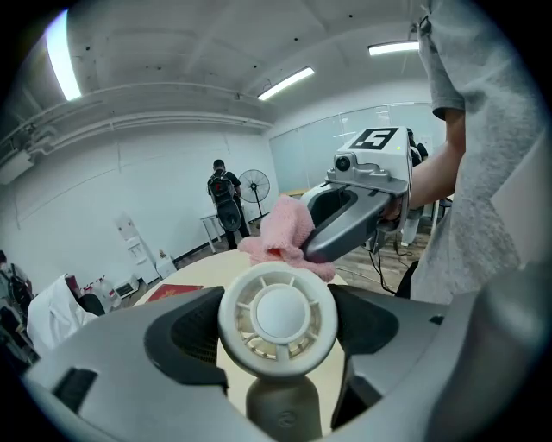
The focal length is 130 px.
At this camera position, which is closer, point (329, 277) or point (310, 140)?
point (329, 277)

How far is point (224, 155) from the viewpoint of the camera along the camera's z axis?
2.98 metres

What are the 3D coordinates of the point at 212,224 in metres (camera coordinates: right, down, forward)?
(-1.416, 0.015, 2.777)

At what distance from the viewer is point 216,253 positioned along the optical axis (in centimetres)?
250.0

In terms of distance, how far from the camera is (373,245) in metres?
0.15

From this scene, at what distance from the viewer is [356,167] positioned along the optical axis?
134 millimetres

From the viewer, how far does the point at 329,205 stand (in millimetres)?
155

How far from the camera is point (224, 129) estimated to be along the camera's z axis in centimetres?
286.7

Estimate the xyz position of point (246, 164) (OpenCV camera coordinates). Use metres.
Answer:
(-0.818, -1.670, 3.448)

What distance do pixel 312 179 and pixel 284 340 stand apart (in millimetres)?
3694

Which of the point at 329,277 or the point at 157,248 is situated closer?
the point at 329,277

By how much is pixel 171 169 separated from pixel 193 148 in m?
0.72

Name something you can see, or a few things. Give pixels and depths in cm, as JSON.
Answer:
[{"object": "white fan", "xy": [278, 316], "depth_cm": 6.7}]

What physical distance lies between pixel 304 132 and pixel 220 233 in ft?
11.14

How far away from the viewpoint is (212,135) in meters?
2.68

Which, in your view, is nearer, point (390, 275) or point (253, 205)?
point (390, 275)

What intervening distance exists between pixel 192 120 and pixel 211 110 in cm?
61.3

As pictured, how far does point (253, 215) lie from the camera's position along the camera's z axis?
384.5 cm
